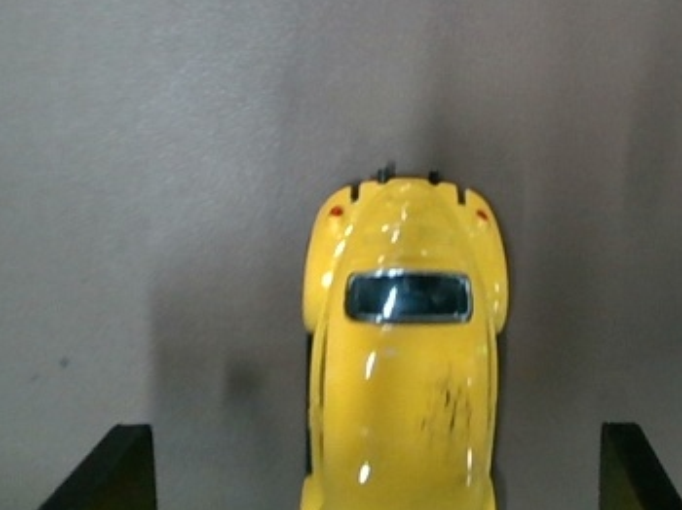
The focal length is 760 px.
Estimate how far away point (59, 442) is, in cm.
18.3
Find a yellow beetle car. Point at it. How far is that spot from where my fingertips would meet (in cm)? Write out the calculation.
Where the fingertips would meet: pixel (379, 437), depth: about 16.4 cm
Yellow beetle car: pixel (406, 271), depth: about 15.1 cm
Ahead = object depth - fingertip depth = 15.1 - 16.4 = -1.3 cm
Right of the fingertips: about 0.6 cm
Down from the fingertips: about -3.8 cm
Total distance = sqrt(ahead^2 + right^2 + down^2) = sqrt((-1.3)^2 + 0.6^2 + (-3.8)^2) = 4.1 cm
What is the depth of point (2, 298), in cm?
17.9
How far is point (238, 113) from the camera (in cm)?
17.6
